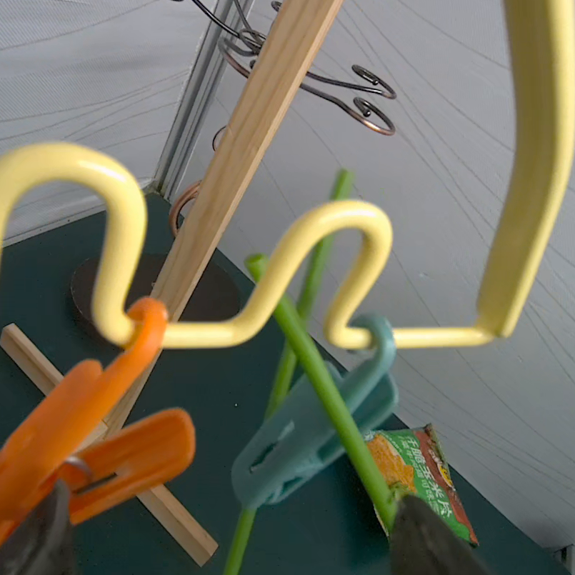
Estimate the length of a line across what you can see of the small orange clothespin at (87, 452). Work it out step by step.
Actual size ≈ 2.8 cm
Opposite edges: (38, 405), (132, 495)
Apparent size = √((132 − 38)² + (495 − 405)²) = 130 px
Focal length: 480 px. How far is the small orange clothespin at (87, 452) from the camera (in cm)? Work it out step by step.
Distance from the camera = focal length × actual size / apparent size = 480 × 2.8 / 130 = 10.3 cm
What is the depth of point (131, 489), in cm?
10.7
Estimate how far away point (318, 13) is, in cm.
22.3
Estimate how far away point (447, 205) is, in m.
0.56
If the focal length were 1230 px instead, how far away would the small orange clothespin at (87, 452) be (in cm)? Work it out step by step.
Distance from the camera = focal length × actual size / apparent size = 1230 × 2.8 / 130 = 26.5 cm
